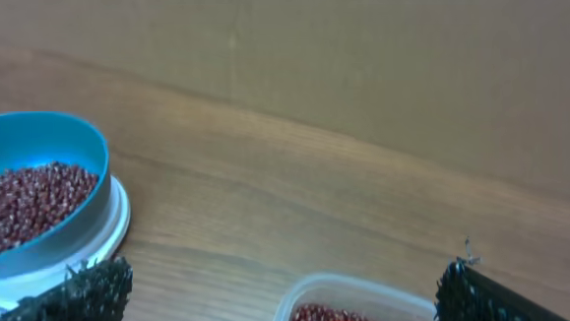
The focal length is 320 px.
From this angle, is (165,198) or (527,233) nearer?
(165,198)

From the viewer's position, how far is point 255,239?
0.374 meters

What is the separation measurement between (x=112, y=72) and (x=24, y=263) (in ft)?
1.341

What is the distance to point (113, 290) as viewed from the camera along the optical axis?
8.6 centimetres

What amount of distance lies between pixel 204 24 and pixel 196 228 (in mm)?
291

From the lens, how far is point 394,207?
1.415 feet

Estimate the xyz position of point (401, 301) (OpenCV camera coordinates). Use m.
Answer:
(0.099, 0.120, 0.270)

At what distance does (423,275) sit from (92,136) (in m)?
0.394

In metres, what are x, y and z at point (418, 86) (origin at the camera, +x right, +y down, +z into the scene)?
(0.183, -0.102, 0.434)

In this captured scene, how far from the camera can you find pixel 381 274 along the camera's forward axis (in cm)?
36.1

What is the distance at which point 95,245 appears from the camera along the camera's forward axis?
1.022 feet

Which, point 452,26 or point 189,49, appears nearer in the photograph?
point 452,26

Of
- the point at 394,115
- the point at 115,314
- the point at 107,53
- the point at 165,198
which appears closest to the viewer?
the point at 115,314

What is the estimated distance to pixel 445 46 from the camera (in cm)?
39.1

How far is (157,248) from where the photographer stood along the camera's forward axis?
13.86 inches

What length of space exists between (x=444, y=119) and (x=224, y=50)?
339 millimetres

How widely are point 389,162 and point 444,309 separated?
41.5cm

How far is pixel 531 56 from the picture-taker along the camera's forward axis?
37.0cm

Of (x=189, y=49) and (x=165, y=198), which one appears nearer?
(x=165, y=198)

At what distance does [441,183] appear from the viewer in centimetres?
47.3

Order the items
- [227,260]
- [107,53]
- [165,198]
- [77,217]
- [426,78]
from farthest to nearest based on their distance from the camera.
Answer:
[107,53] > [426,78] > [165,198] > [227,260] > [77,217]

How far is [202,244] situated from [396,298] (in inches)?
8.28

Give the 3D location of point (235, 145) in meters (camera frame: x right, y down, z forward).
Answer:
(-0.073, -0.023, 0.477)
